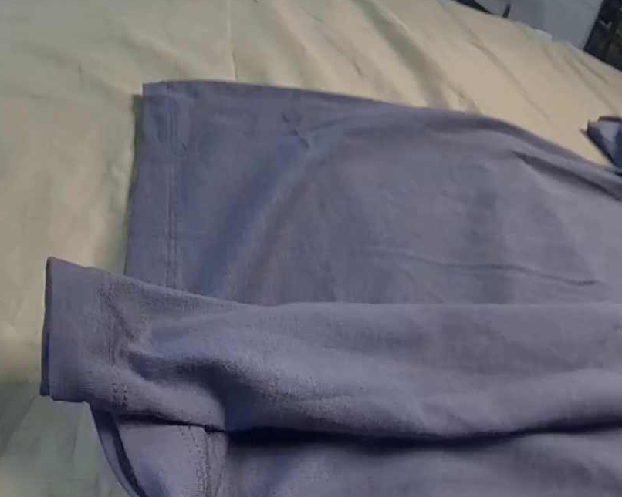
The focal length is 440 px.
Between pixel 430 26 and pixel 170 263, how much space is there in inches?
22.52

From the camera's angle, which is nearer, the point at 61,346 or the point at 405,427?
the point at 61,346

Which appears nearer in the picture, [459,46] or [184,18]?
[184,18]

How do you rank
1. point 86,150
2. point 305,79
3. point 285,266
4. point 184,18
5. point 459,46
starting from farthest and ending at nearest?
1. point 459,46
2. point 184,18
3. point 305,79
4. point 86,150
5. point 285,266

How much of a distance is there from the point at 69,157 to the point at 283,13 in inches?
14.16

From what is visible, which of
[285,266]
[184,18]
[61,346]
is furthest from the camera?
[184,18]

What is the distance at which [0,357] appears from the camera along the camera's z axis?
0.431 ft

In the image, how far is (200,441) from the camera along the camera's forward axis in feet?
0.381

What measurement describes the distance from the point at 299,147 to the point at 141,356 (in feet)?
0.559

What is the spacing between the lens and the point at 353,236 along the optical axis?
21.6 centimetres

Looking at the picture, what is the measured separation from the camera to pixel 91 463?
11.8 cm

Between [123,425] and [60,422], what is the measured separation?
3.6cm

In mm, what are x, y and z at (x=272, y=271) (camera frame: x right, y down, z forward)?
(-16, 10, 188)

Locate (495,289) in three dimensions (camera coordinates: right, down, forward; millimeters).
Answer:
(95, 17, 219)

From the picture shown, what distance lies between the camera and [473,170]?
28.6 centimetres

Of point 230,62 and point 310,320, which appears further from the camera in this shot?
point 230,62

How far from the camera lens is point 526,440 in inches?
6.48

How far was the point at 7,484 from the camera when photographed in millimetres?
102

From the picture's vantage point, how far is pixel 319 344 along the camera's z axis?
5.92 inches

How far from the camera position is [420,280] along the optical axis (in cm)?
20.8

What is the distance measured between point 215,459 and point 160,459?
23 mm

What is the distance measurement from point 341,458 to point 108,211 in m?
0.153

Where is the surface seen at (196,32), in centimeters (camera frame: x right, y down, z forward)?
(-9.6, -21.3, 39.1)
